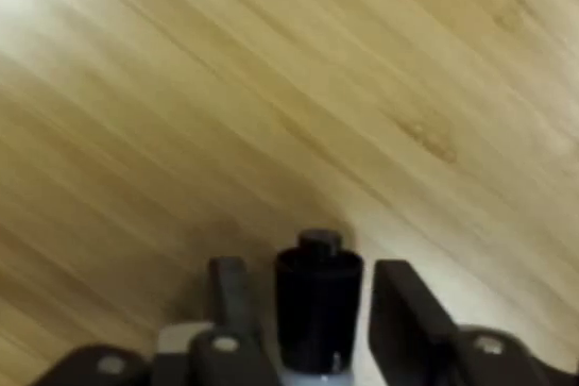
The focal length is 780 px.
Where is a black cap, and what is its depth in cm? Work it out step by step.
Location: (319, 269)
Edges: (319, 229), (319, 373)
Span in the image = 373 - 229 = 144 px
Real span ≈ 3.0 cm
Distance from the camera = focal length × real span / span in the image = 780 × 3.0 / 144 = 16.2 cm
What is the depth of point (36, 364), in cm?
17.5
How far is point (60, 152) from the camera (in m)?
0.167
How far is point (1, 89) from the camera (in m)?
0.163
